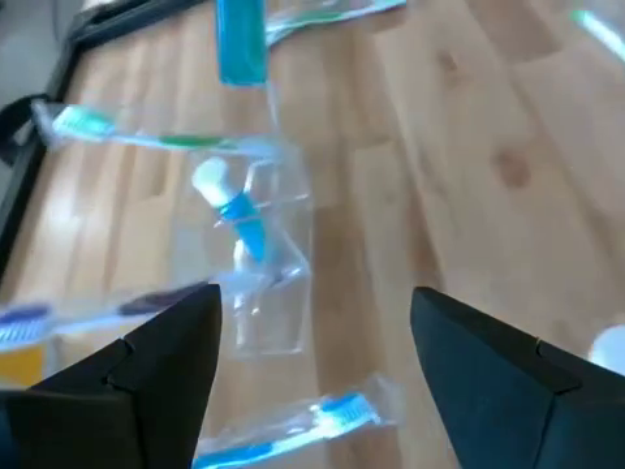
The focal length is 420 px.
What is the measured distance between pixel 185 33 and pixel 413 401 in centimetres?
55.0

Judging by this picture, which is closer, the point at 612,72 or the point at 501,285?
the point at 501,285

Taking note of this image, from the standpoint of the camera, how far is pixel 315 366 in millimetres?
286

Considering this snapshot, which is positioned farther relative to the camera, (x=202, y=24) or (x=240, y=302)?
(x=202, y=24)

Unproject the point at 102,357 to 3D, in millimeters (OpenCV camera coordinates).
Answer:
(-34, 20, 66)

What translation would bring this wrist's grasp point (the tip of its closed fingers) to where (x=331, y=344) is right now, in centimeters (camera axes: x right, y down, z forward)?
(1.0, 5.6, 18.1)

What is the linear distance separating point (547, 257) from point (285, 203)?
0.20m

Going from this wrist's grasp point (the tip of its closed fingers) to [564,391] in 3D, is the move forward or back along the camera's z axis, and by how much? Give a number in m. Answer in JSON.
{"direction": "back", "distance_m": 0.049}

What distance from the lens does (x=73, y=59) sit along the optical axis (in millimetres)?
620

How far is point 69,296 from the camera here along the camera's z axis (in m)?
0.39

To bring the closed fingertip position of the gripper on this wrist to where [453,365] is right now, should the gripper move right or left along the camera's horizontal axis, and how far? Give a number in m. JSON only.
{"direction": "right", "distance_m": 0.026}

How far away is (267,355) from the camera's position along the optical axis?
0.30 meters

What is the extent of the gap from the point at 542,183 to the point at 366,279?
5.51 inches

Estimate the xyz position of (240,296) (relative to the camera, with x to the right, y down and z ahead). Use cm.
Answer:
(-5.8, 4.9, 33.3)

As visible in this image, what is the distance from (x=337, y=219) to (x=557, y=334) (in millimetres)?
167

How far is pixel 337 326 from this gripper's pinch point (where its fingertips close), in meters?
0.19

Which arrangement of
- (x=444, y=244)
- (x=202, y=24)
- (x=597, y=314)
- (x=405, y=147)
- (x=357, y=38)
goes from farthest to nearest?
(x=202, y=24) → (x=357, y=38) → (x=405, y=147) → (x=444, y=244) → (x=597, y=314)

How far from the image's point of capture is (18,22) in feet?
10.90

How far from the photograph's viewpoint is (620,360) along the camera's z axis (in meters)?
0.17

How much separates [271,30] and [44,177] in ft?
1.10

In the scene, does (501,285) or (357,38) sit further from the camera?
(357,38)

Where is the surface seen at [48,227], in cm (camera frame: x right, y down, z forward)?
(-29.8, -0.8, 45.5)

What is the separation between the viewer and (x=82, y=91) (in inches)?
23.04

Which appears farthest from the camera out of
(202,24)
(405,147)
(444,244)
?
(202,24)

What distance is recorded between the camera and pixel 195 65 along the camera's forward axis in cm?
52.3

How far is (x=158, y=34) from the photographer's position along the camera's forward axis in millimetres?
598

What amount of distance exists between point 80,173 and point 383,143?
0.36 metres
